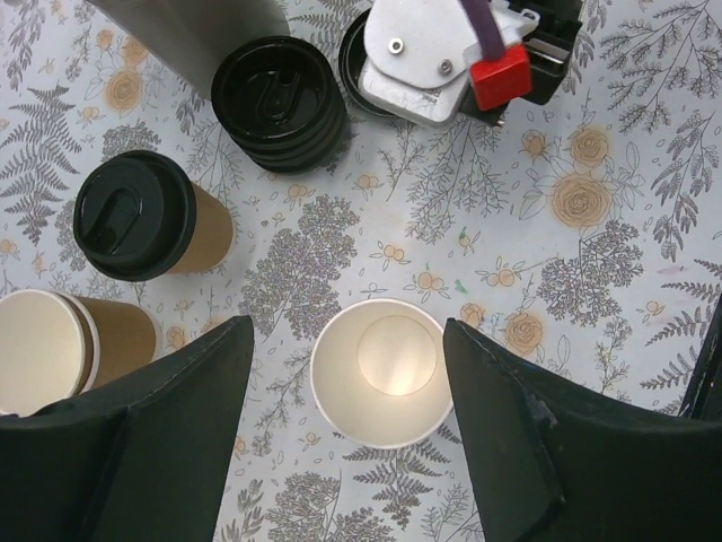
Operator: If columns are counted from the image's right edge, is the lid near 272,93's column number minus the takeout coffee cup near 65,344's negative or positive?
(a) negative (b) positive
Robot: a
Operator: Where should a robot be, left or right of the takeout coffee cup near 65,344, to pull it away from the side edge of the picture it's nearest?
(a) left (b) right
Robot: b
